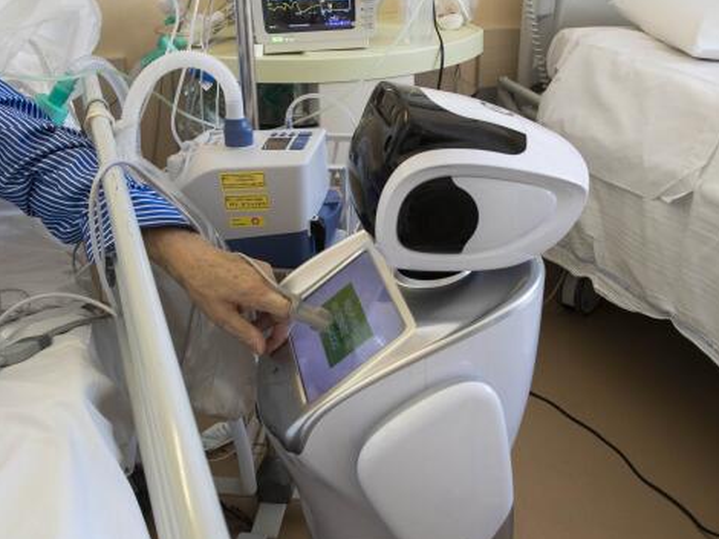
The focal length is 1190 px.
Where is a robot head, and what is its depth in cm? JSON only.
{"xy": [459, 181], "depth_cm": 153.8}
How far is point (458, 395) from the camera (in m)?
1.550
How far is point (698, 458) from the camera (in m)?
2.649
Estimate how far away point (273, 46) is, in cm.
249.3
